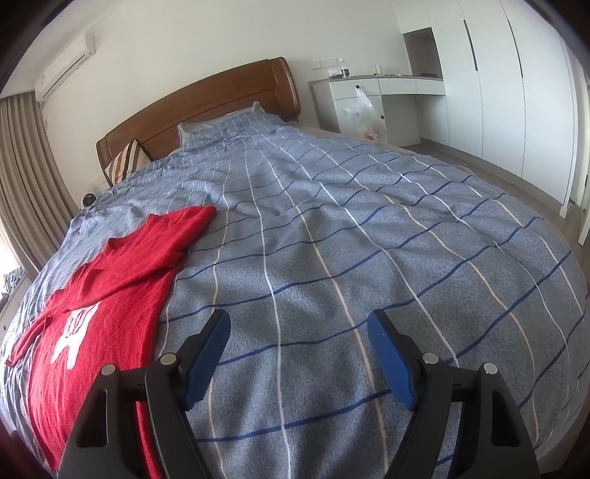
The distance from the camera to the point at column 372, row 216 comes out to 21.5cm.
Compared with the point at column 390, row 286, the point at column 408, row 199 is farther from the lens by 6.9cm.
The distance from the camera to the point at column 337, row 168 comes out to 32.4cm.
Relative to the camera, the point at column 170, row 310 sits at a depth of 17.5cm.
From the camera's viewpoint, the closer of the point at column 392, row 170 and the point at column 257, row 397 is the point at column 257, row 397.
A straight line from the point at column 392, row 170 to the point at column 257, row 397 would be 29.1cm long.
As the crow flies, the point at column 337, row 168 to the point at column 372, row 216 is 14.4cm.
